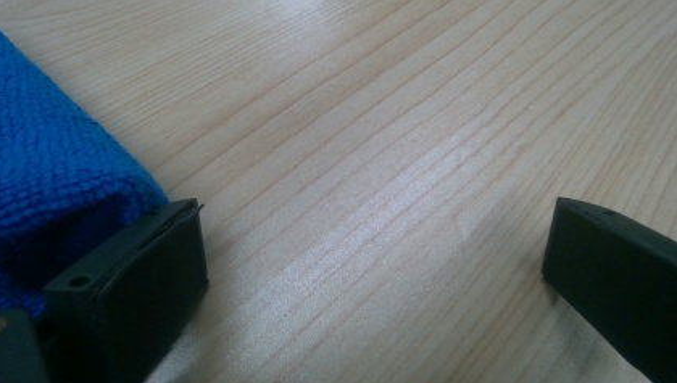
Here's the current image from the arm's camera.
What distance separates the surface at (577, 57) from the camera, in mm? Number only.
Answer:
132
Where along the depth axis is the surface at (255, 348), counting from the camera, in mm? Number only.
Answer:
89
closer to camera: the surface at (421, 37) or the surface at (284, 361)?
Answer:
surface at (284, 361)
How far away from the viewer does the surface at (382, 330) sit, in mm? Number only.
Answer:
90
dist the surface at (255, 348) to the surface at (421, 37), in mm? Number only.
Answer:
124
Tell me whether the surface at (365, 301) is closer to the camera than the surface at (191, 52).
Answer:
Yep
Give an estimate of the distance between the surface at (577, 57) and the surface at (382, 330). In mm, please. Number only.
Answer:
125
